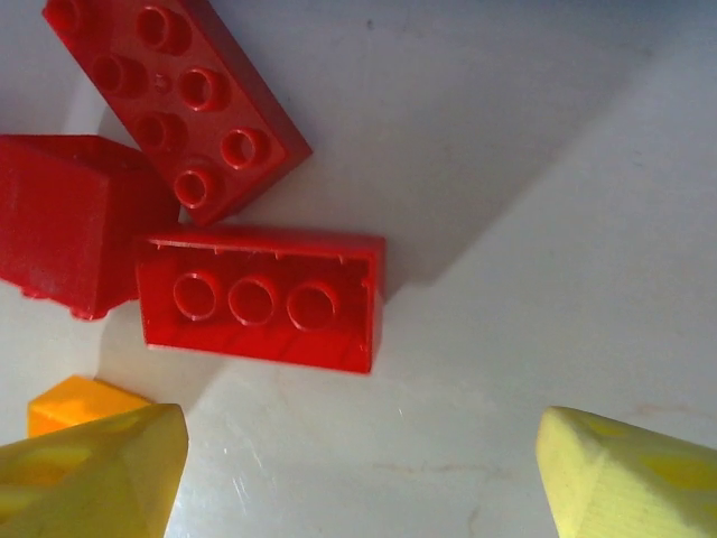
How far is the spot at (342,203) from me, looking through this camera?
I'd say 12.2 cm.

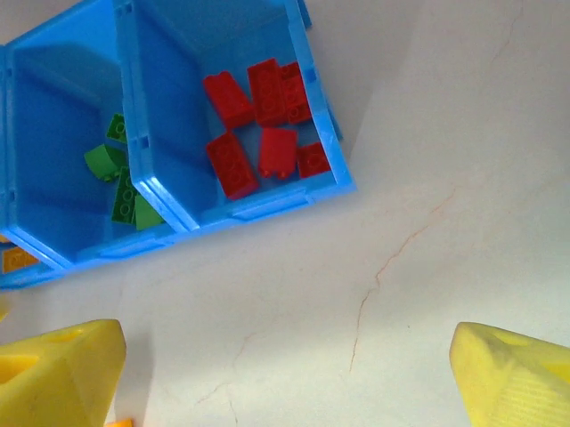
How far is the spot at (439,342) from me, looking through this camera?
I'd say 28.6 cm.

